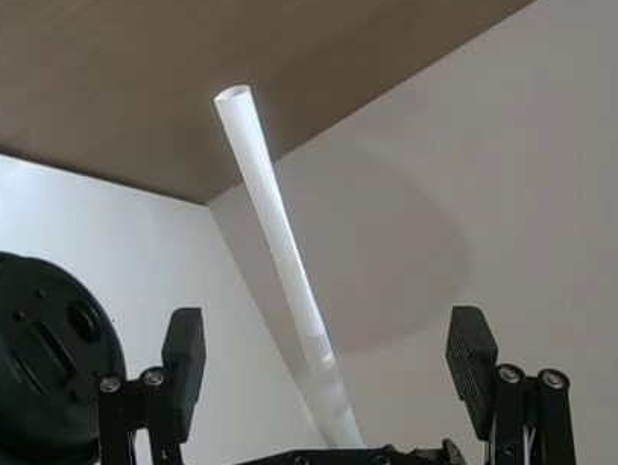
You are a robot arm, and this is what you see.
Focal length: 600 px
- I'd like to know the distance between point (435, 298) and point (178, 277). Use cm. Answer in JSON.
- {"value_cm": 32.9}
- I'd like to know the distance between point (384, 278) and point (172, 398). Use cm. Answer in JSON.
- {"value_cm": 65.0}
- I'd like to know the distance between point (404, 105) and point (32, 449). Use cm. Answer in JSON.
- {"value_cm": 67.3}
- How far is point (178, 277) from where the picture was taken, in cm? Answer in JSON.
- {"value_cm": 64.2}
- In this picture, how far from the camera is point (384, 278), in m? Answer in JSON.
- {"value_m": 0.792}
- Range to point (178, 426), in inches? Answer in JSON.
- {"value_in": 6.1}
